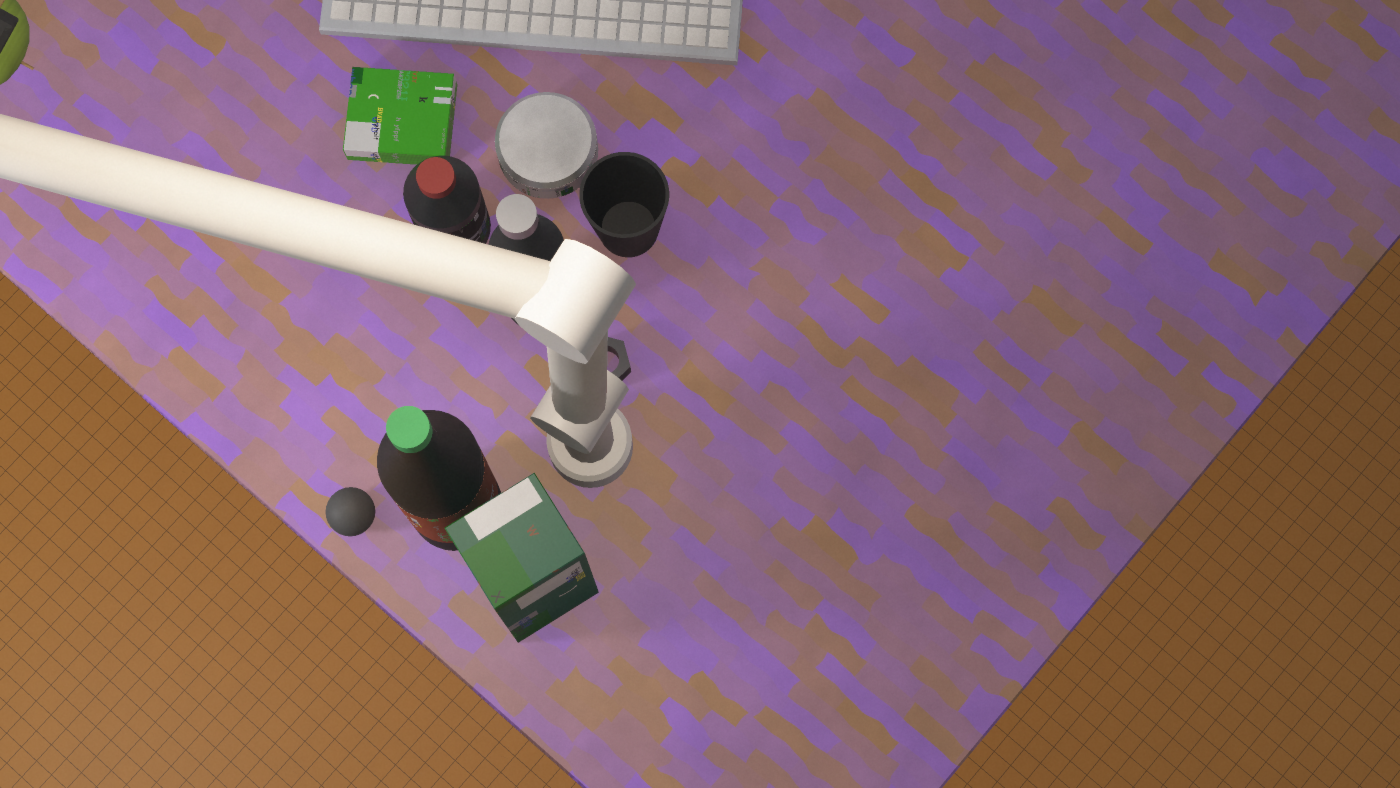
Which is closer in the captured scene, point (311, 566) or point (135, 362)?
point (135, 362)

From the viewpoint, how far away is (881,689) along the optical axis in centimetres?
183.9

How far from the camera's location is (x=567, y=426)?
1697 mm

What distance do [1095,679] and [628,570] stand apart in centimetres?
80.8

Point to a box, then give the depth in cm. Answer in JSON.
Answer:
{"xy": [524, 557], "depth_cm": 166.1}

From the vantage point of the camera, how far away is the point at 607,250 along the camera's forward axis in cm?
192.3

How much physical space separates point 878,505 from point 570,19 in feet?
1.605

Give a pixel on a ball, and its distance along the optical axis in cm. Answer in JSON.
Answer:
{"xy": [350, 511], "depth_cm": 183.5}

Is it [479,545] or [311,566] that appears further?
[311,566]

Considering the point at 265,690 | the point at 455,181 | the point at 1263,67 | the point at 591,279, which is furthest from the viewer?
the point at 265,690

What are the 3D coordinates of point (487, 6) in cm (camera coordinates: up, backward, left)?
(33.1, -195.9, 18.1)

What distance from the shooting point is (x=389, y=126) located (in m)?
1.920

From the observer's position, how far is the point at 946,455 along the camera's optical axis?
1882mm

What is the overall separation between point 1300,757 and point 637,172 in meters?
1.078

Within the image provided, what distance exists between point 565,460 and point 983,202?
0.416 metres

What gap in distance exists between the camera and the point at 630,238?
1835 mm

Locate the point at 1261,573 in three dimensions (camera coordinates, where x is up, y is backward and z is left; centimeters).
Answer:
(-19.6, -251.0, -61.4)

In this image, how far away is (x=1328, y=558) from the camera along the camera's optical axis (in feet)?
8.247

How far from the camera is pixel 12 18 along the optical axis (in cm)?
164.2
